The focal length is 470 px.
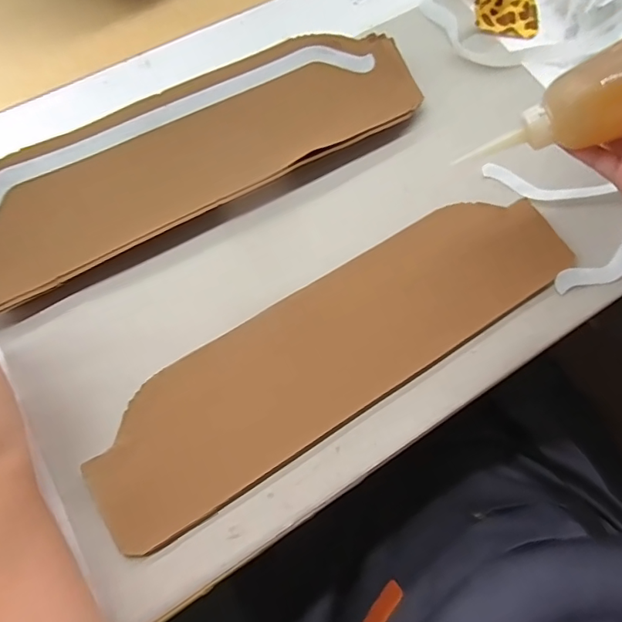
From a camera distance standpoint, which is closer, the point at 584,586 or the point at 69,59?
the point at 584,586

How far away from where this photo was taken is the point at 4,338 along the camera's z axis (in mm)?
394

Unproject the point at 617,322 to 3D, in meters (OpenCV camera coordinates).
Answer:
(0.446, 0.016, 0.660)

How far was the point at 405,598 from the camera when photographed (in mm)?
389

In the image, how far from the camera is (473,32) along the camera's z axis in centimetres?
48.0

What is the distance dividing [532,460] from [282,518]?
0.28 metres

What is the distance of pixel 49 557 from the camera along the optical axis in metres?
0.31

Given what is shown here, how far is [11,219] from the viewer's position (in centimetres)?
40.2

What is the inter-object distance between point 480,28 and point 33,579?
605 mm

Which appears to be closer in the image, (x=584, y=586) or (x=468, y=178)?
(x=584, y=586)

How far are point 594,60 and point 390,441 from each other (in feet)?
0.98

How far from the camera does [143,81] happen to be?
46.3 centimetres

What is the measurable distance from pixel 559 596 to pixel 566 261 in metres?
0.26

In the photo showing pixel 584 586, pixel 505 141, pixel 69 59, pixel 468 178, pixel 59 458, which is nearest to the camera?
pixel 584 586

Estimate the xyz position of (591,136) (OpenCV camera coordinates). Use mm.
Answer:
(194, -121, 308)

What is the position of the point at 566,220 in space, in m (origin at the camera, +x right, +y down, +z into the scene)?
(0.236, -0.084, 0.418)

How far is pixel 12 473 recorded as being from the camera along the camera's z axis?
318mm

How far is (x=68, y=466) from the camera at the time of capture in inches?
14.81

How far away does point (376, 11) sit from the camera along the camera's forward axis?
0.49 meters

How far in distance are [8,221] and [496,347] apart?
41.3cm

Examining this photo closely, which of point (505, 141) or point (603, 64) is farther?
point (505, 141)

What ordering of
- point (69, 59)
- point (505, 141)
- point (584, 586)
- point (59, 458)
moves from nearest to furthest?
point (584, 586)
point (505, 141)
point (59, 458)
point (69, 59)

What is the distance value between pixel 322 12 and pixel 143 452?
1.514ft
